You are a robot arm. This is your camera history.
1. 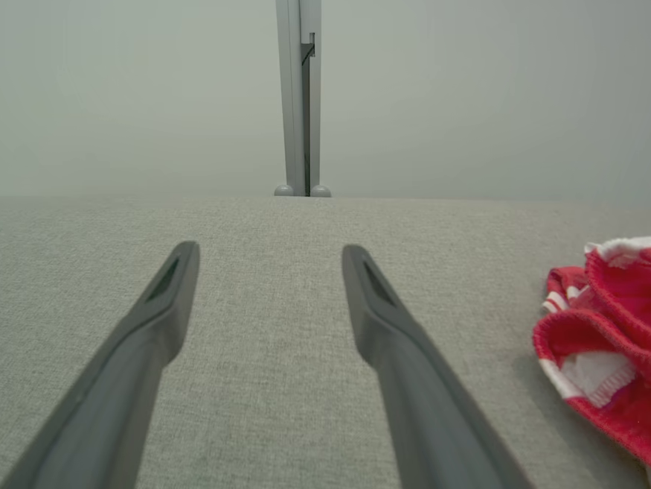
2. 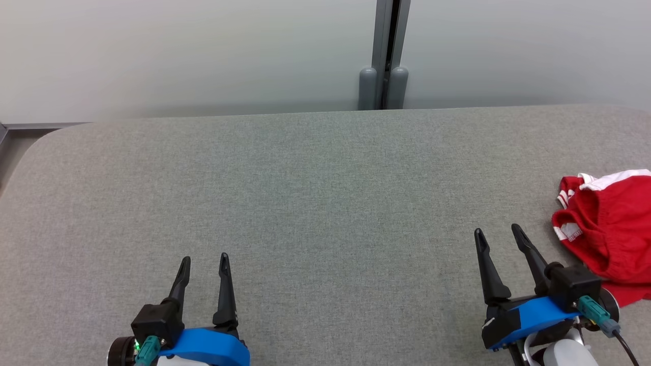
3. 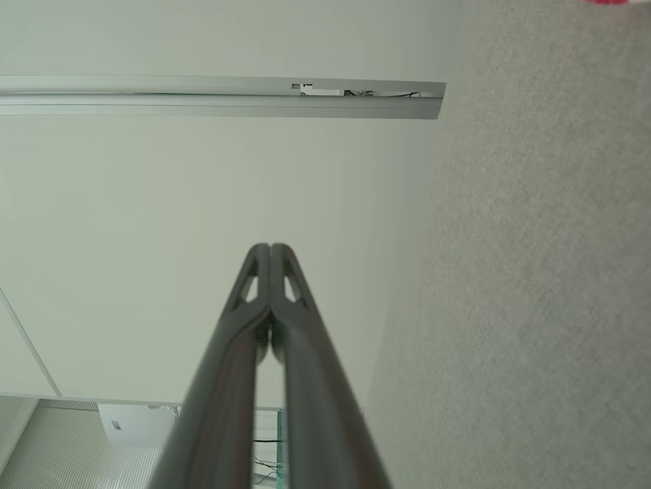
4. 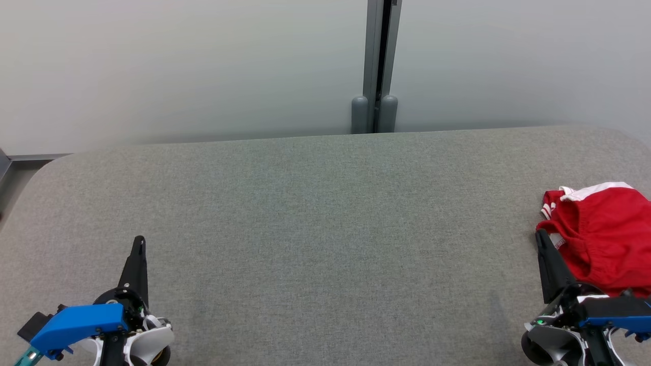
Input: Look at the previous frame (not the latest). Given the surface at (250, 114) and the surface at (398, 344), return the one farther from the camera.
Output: surface at (250, 114)
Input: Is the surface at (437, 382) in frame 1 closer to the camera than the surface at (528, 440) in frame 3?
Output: yes
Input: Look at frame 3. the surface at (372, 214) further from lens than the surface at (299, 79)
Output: yes
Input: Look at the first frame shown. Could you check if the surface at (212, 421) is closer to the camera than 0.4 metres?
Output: yes
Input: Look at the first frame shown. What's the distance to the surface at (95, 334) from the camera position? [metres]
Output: 0.216
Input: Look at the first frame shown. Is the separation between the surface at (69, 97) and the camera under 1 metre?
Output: yes
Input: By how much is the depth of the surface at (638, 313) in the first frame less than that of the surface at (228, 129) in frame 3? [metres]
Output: 0.469
